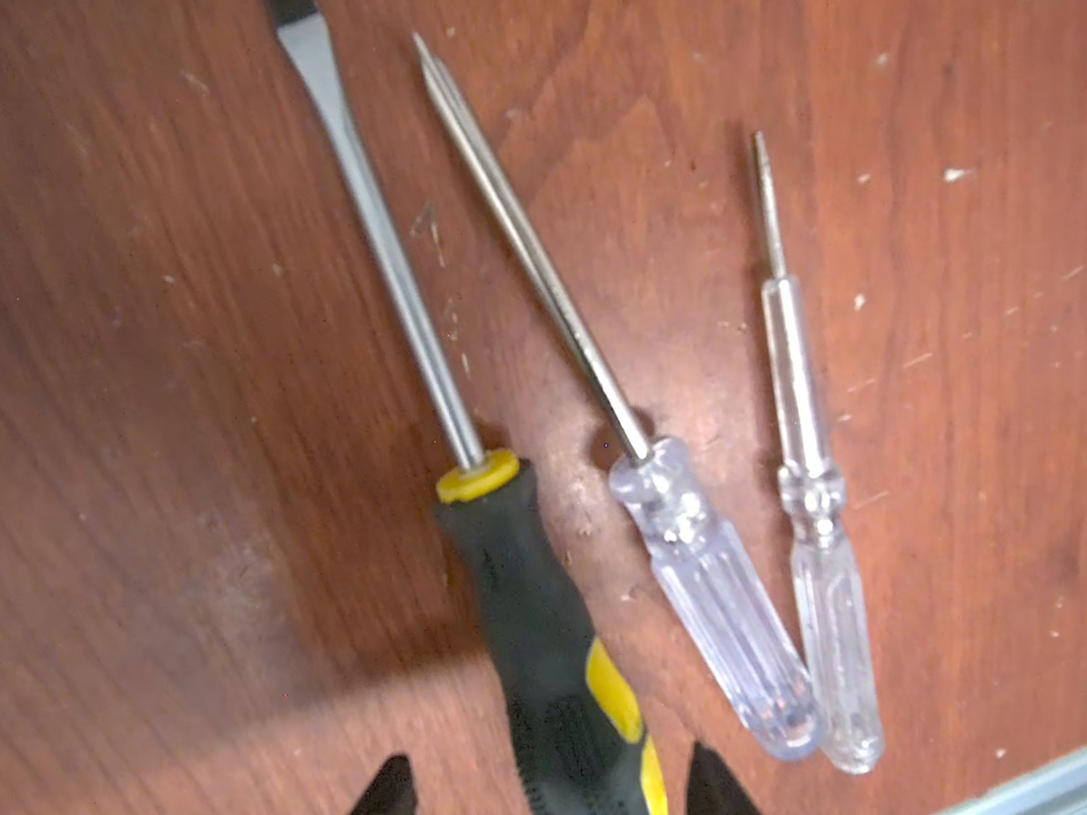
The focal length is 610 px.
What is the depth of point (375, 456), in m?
0.11
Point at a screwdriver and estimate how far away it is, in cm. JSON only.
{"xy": [700, 563], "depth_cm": 11.6}
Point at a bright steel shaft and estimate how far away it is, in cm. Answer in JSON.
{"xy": [445, 96], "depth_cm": 9.3}
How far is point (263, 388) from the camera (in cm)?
10.0
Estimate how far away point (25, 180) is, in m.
0.09
